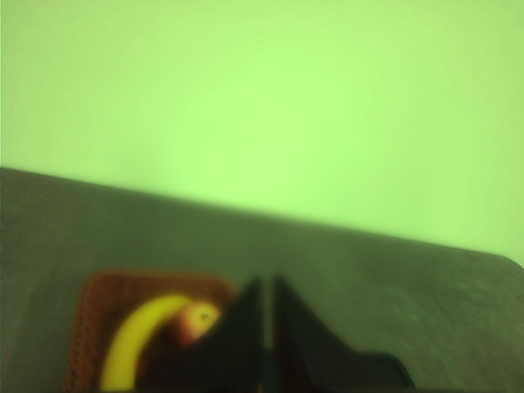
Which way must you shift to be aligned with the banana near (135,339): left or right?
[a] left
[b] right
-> [a]
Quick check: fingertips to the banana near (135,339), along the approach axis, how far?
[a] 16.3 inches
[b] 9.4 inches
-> [b]
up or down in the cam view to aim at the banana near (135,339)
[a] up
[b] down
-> [b]
